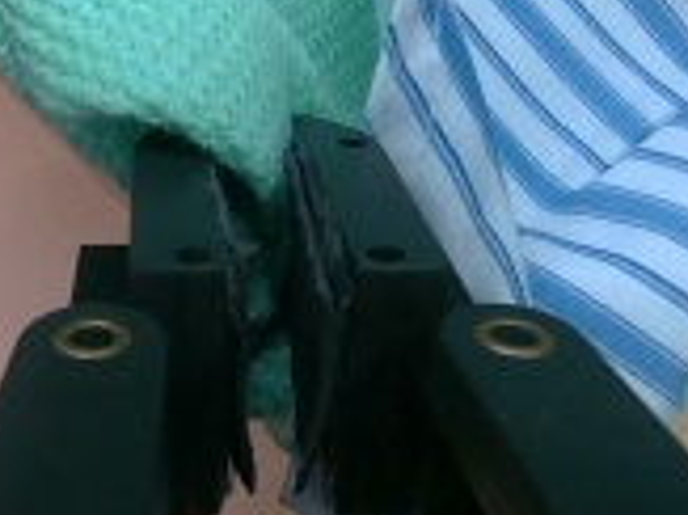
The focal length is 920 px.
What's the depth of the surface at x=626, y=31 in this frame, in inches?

4.6 in

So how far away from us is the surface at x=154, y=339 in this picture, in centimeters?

7.1 cm

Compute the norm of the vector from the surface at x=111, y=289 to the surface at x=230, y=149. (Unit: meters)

0.018 m

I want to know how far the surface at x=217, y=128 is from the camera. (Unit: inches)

3.6 in

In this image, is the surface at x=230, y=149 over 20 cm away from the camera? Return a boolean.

false

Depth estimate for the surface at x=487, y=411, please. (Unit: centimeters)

6.6 cm

